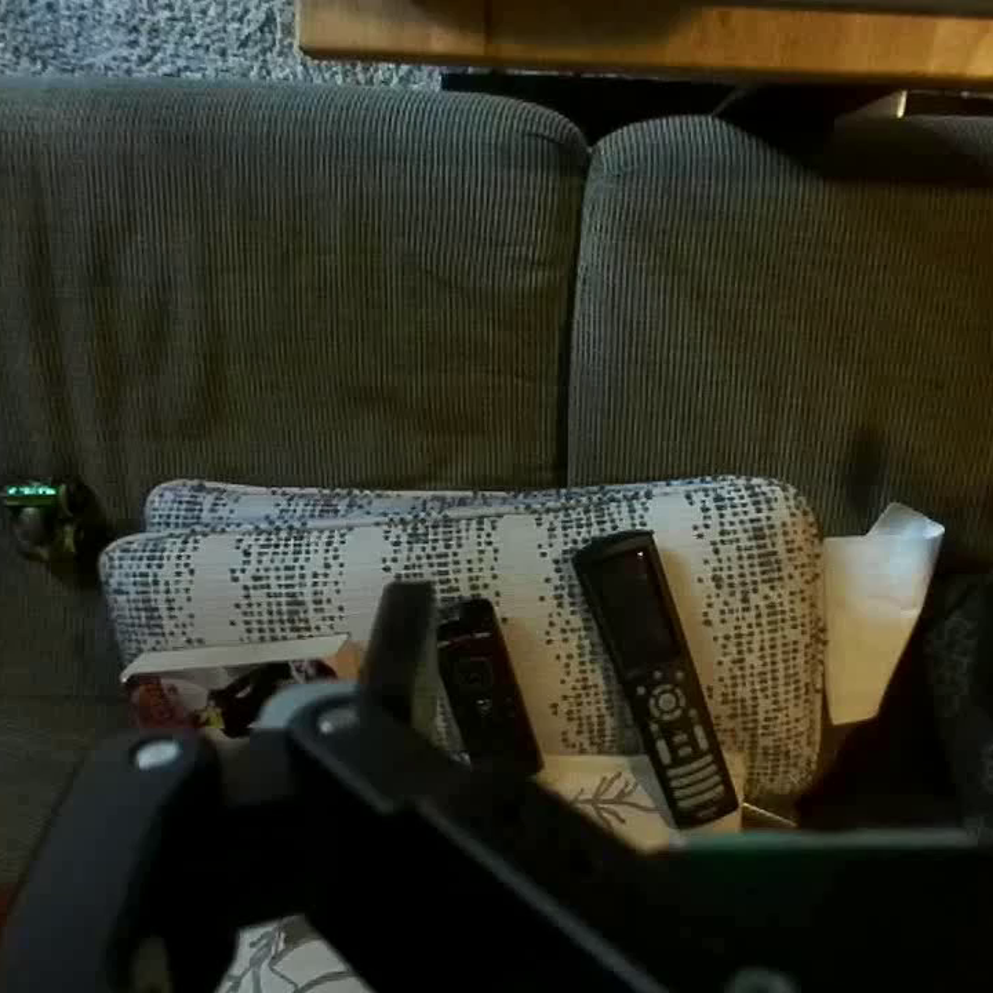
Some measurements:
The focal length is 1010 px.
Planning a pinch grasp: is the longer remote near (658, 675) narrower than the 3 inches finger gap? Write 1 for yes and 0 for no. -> 1
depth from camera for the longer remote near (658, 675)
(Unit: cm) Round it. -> 74 centimeters.
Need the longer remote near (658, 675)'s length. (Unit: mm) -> 222 millimeters.
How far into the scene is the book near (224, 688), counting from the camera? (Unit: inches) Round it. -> 30 inches.
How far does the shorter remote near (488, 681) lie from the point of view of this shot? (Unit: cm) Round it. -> 75 centimeters.
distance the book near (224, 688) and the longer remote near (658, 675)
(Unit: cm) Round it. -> 33 centimeters.
